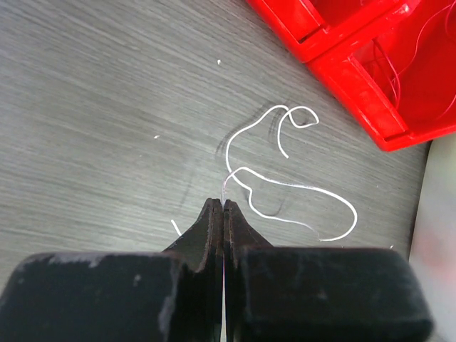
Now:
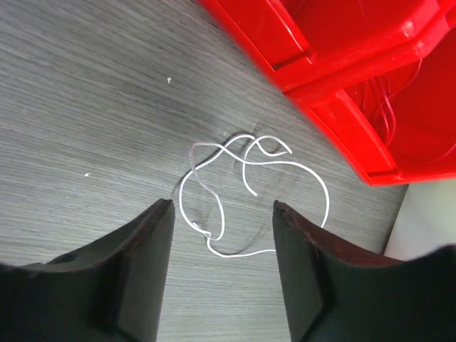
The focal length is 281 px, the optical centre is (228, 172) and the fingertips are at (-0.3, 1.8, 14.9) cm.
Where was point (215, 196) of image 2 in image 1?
[254, 163]
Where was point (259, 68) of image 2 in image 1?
[287, 46]
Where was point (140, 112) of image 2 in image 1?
[197, 87]
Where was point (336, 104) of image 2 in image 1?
[349, 69]
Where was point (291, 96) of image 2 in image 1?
[313, 65]
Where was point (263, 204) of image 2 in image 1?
[294, 173]
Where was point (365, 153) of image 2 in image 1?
[378, 116]
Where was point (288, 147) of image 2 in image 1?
[316, 116]
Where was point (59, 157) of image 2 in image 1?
[137, 121]
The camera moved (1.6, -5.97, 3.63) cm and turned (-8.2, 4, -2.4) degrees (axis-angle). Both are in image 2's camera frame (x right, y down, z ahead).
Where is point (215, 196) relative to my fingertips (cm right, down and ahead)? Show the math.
In image 1: (254, 163)
Lens distortion: small
With the camera's turn undone = (254, 163) rotated by (8.2, -4, 2.4) degrees = (236, 123)
Shift in y = 123 − 196 = -73 px
Pixels from centre = 123 − 172 = -49 px
Depth = (focal length × move down − pixels from centre × move ahead) ÷ shift = (281 × (-5.97) − (-49) × 3.63) ÷ (-73) = (-1677.57 − (-177.87)) ÷ (-73) = -1499.7 ÷ (-73) = 20.5 cm
Right of the camera = (x − centre x) × depth ÷ focal length = (215 − 228) × 20.5 ÷ 281 = -0.9 cm
Down from the camera = (y − centre y) × depth ÷ focal length = (196 − 172) × 20.5 ÷ 281 = 1.8 cm
From the fingertips = (right, down, depth) − fingertips = (-0.9, 1.8, 20.5) − (-0.3, 1.8, 14.9) = (-0.6, 0.0, 5.6) cm
Is that point where the fingertips would close? no
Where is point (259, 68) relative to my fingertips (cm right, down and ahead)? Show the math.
In image 1: (287, 46)
Lens distortion: small
With the camera's turn undone = (287, 46) rotated by (8.2, -4, 2.4) degrees = (277, -1)
Shift in y = -1 − 68 = -69 px
Pixels from centre = -1 − 172 = -173 px
Depth = (focal length × move down − pixels from centre × move ahead) ÷ shift = (281 × (-5.97) − (-173) × 3.63) ÷ (-69) = (-1677.57 − (-627.99)) ÷ (-69) = -1049.58 ÷ (-69) = 15.2 cm
Right of the camera = (x − centre x) × depth ÷ focal length = (259 − 228) × 15.2 ÷ 281 = 1.7 cm
Down from the camera = (y − centre y) × depth ÷ focal length = (68 − 172) × 15.2 ÷ 281 = -5.6 cm
From the fingertips = (right, down, depth) − fingertips = (1.7, -5.6, 15.2) − (-0.3, 1.8, 14.9) = (2.0, -7.4, 0.3) cm
Is that point where the fingertips would close? no
